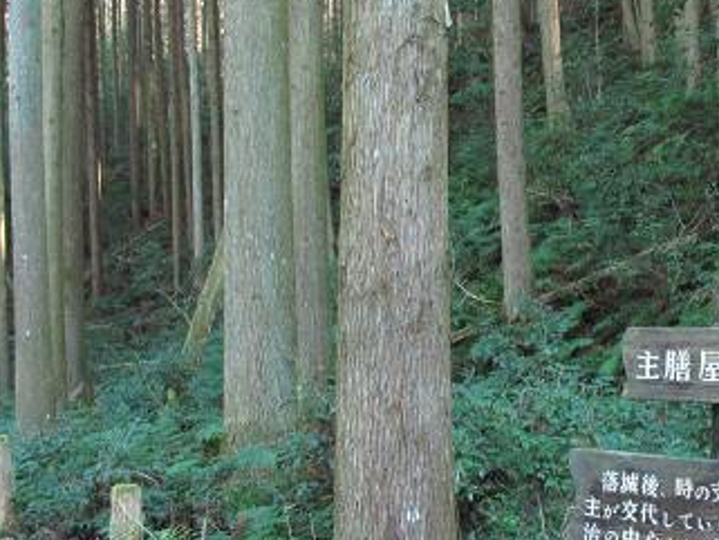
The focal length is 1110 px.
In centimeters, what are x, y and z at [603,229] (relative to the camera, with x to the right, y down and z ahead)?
(324, -55, 1460)

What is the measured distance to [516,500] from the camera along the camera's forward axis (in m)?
5.64

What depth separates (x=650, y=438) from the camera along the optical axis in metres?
6.37

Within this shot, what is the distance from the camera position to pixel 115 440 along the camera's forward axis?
353 inches

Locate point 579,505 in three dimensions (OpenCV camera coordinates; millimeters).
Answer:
(858, 923, 4252)

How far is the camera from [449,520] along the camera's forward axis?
4.87 meters

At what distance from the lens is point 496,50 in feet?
44.3

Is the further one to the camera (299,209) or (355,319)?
(299,209)

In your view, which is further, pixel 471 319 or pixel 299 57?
pixel 471 319

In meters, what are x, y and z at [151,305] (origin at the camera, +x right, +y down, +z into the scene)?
(-4.69, 0.87, 26.43)

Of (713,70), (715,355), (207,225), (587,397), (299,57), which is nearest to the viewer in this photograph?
(715,355)

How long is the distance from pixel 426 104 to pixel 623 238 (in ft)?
33.0

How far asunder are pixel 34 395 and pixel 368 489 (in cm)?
829

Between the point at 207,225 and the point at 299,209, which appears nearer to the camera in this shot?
the point at 299,209

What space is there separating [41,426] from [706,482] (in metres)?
9.52

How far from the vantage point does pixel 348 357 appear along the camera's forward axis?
4.95 m

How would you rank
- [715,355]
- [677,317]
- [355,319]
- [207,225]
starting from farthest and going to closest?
[207,225]
[677,317]
[355,319]
[715,355]

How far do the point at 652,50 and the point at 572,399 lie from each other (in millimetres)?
17138

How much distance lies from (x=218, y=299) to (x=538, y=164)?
20.5 ft

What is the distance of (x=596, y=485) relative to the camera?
420cm

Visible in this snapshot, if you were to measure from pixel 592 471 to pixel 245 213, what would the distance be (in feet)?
17.9

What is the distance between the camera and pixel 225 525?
7207 mm

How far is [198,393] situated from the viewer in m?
12.2
